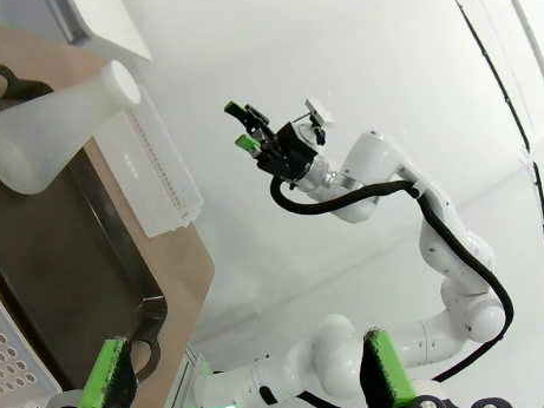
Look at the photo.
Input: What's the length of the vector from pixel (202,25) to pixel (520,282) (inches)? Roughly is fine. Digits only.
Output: 66
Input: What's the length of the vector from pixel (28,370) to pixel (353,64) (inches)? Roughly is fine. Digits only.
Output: 55
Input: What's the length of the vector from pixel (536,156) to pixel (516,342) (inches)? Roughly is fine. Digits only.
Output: 34
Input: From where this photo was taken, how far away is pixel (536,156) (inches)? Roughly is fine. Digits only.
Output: 61
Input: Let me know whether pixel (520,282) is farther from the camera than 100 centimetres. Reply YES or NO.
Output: YES.
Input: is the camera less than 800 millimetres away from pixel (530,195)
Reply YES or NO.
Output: NO.
